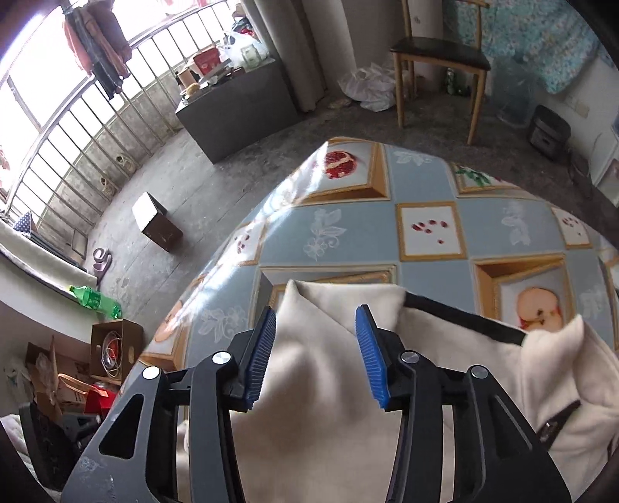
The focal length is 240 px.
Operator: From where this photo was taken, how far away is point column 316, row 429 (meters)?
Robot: 0.143 m.
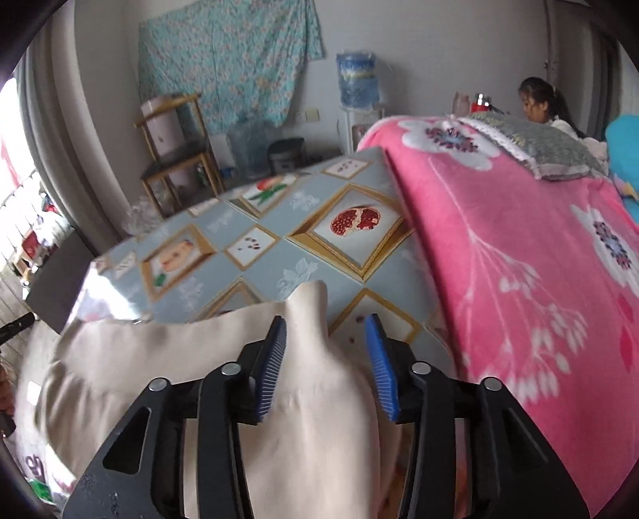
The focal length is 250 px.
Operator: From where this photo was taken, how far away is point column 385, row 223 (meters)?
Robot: 0.259 m.
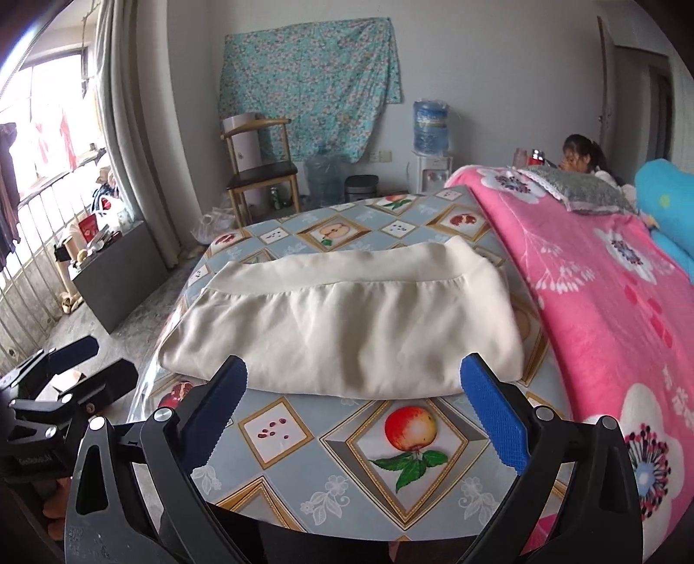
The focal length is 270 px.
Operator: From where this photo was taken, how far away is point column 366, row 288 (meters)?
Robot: 0.315 m.
